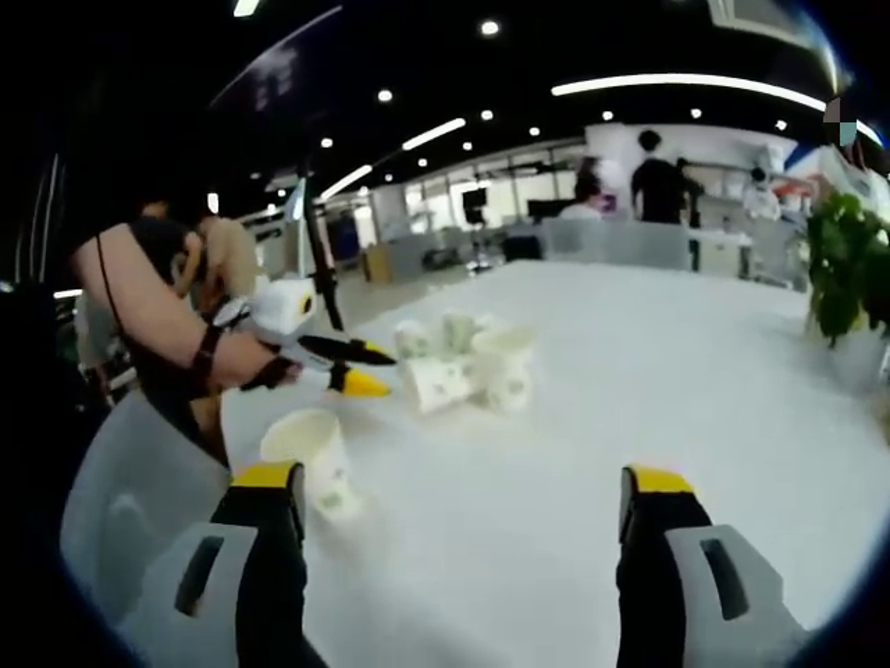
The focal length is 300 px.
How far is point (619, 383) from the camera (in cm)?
34.7
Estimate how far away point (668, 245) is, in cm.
86.3
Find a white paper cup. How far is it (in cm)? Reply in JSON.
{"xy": [412, 337], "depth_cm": 41.0}
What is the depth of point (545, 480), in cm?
23.6
